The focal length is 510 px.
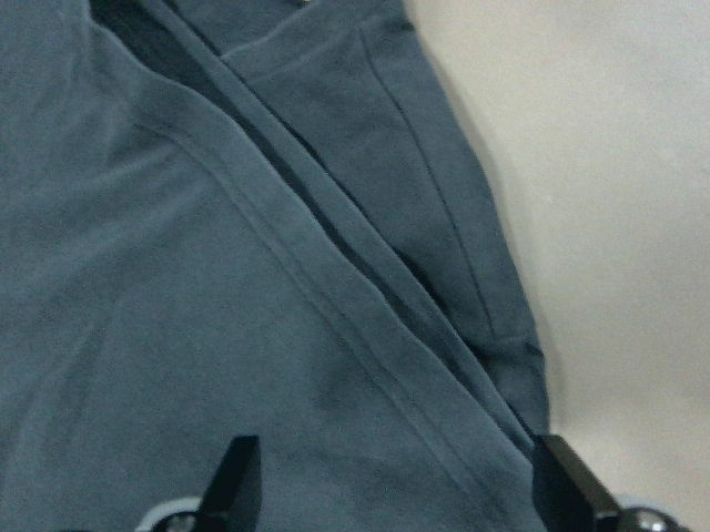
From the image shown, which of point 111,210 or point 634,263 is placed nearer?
point 634,263

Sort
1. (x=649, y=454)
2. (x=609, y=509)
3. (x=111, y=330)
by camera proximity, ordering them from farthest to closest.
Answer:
(x=111, y=330) > (x=649, y=454) > (x=609, y=509)

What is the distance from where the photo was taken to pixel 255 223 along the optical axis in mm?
204

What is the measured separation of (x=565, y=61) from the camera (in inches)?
7.23

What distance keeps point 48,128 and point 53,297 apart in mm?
75

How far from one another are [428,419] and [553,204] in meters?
0.09

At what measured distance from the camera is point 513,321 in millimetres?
178

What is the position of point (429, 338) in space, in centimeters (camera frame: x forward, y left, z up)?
(18.5, -2.7, -2.7)

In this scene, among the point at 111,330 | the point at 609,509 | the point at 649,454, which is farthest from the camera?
the point at 111,330

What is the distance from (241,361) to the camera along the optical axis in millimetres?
195

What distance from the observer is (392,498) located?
0.580 feet

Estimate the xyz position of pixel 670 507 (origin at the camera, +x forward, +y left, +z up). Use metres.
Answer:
(0.162, -0.100, -0.077)

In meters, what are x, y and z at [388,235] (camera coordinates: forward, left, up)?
(0.192, -0.012, 0.011)

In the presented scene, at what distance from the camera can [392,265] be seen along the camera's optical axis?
190mm

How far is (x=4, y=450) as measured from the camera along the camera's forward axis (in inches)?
7.99

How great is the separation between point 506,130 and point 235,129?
0.10 metres

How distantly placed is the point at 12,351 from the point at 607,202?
0.24 m

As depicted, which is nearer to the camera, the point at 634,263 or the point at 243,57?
the point at 634,263

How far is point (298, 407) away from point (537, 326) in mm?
90

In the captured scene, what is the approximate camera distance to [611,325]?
173mm

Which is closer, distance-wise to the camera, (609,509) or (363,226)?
(609,509)

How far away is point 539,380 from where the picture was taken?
175 mm

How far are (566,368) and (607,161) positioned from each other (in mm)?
73
